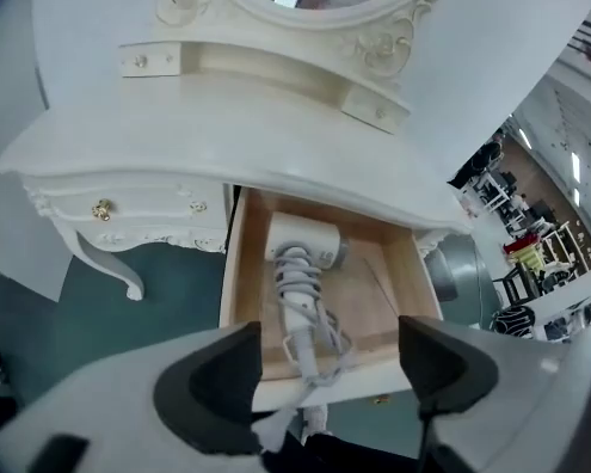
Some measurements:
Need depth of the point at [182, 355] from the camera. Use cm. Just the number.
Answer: 4.9
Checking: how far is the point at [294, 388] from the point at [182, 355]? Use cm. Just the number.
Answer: 12.8
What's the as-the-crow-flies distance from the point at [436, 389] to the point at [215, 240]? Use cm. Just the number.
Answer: 37.7
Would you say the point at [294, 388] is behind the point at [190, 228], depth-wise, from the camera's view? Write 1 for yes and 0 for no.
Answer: 0
